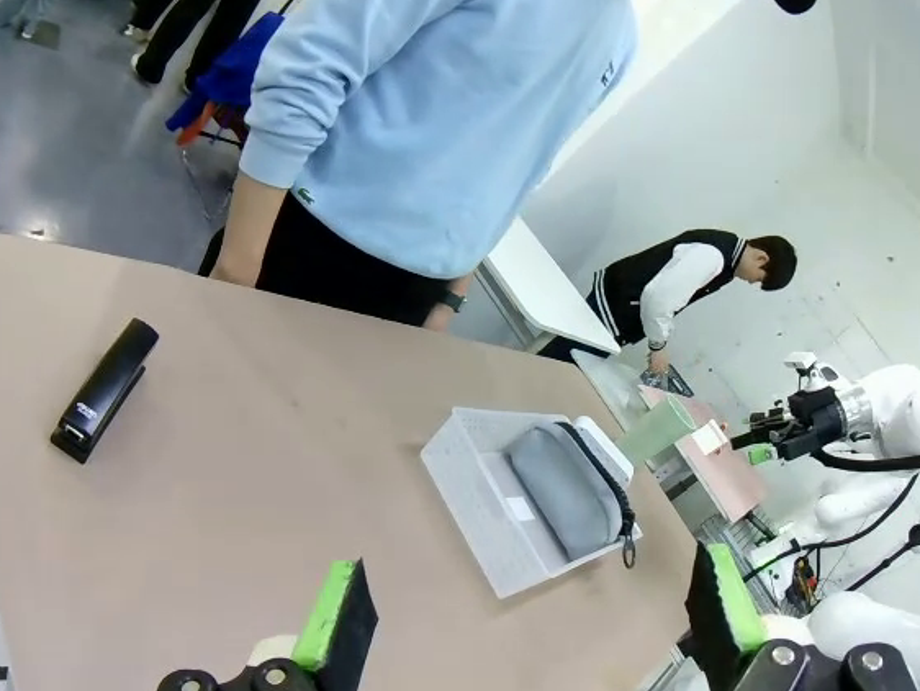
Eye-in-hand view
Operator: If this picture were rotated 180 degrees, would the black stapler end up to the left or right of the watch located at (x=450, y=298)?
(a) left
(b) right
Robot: b
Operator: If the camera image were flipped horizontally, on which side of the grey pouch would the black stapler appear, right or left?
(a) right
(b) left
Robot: a
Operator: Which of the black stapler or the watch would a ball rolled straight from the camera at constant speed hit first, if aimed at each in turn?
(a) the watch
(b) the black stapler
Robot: b
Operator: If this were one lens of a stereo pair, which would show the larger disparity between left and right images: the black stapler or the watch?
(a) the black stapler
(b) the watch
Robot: a
